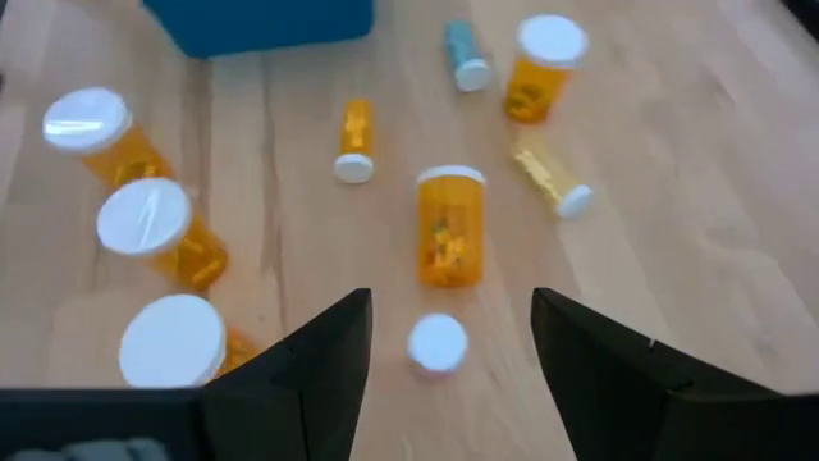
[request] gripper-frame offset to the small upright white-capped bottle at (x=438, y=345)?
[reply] 2 mm to the right, 59 mm down, 65 mm forward
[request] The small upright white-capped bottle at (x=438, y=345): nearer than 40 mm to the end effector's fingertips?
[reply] no
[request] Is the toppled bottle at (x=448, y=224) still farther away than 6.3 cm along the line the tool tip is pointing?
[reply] yes
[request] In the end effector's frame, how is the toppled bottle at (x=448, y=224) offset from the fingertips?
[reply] 12 mm to the right, 28 mm down, 144 mm forward
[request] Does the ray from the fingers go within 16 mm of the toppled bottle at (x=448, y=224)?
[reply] no
